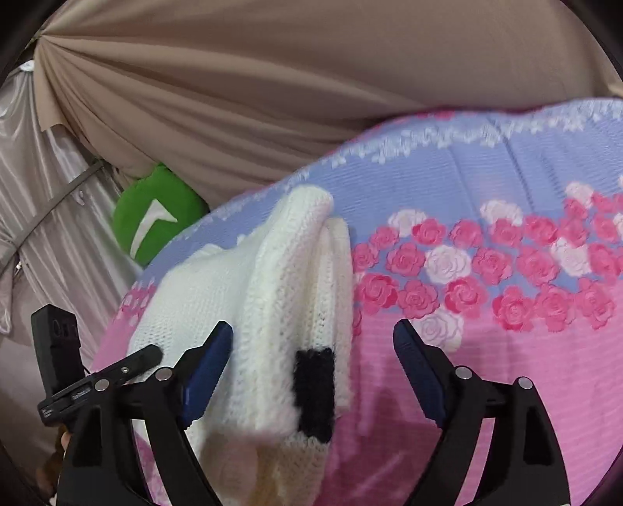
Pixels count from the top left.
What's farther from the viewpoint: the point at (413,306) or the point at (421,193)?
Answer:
The point at (421,193)
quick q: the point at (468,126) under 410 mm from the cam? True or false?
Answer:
True
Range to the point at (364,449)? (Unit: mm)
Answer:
108 mm
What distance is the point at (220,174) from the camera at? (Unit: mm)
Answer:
525 mm
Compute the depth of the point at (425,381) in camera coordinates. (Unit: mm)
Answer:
73 mm
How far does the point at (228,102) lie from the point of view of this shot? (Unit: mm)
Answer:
365 mm
